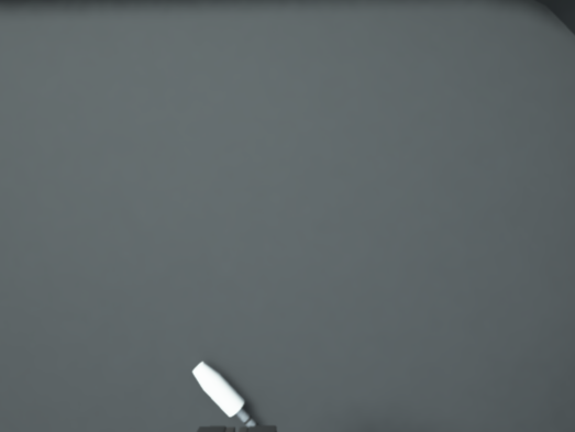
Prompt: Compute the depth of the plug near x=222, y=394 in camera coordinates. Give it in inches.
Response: 7.4

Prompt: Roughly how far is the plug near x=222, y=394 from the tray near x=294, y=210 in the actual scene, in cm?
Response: 7.0

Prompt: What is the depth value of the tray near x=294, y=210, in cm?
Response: 19.0

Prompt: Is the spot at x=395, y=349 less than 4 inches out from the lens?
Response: no

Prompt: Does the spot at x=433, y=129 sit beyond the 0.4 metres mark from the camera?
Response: no

